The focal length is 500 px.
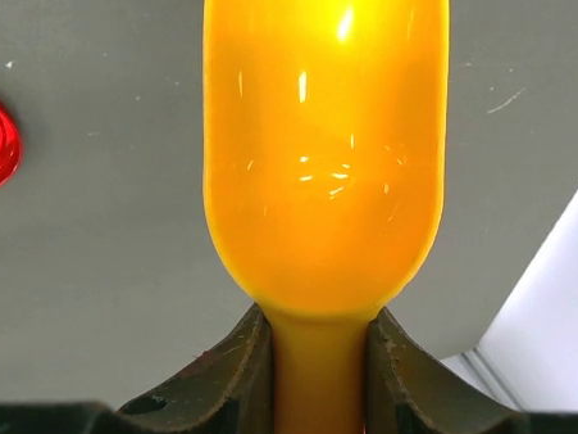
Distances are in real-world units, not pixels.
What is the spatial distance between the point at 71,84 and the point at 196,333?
0.25m

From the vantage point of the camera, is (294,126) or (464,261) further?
(464,261)

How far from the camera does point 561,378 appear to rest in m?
0.66

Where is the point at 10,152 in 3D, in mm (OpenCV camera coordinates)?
(-150, -35, 286)

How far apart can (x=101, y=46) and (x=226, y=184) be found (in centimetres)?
19.7

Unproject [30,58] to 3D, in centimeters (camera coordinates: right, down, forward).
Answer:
(-12.9, -7.9, 26.5)

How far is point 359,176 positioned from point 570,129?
47.8cm

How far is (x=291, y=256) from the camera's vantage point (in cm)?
11.0

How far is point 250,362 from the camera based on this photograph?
9.5 centimetres

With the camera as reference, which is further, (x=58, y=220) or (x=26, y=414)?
(x=58, y=220)

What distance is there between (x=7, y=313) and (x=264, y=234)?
32.0 cm

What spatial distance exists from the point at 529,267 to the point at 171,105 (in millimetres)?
553

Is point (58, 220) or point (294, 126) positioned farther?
point (58, 220)

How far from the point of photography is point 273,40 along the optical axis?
0.11 m

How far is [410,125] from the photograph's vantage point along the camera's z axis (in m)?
0.11

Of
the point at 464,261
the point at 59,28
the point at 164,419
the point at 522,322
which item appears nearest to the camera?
the point at 164,419

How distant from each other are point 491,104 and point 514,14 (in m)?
0.08

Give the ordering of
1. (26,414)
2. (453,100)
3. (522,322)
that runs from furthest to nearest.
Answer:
(522,322) → (453,100) → (26,414)

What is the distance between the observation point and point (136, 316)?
41.5 centimetres

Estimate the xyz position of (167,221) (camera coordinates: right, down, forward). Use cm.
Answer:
(-8.6, 0.3, 36.5)

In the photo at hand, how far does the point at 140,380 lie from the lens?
1.542 feet

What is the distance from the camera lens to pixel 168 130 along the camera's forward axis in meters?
0.32

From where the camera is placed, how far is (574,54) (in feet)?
1.39
